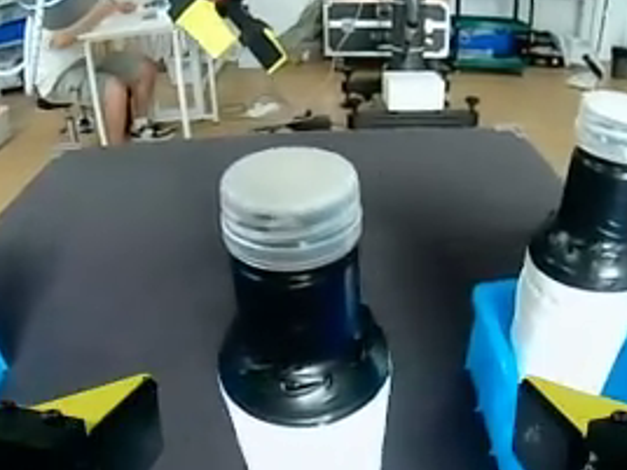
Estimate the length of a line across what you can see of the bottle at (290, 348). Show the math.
True size ≈ 5.7 cm
Edge pixels: (223, 348), (387, 348)
Size in pixels = 387 - 223 = 164 px
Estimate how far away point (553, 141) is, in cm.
256.0
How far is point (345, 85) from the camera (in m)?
2.933
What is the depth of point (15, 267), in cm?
40.2
